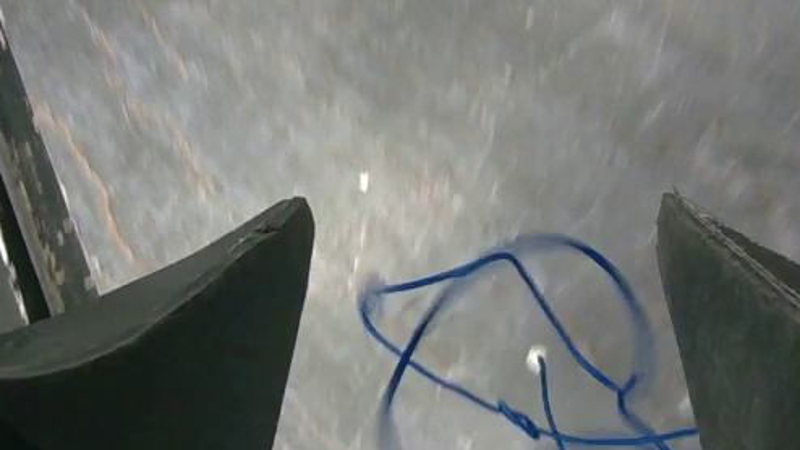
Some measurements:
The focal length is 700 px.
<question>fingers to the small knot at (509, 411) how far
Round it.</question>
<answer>5 in</answer>
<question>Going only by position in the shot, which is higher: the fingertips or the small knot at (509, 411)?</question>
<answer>the fingertips</answer>
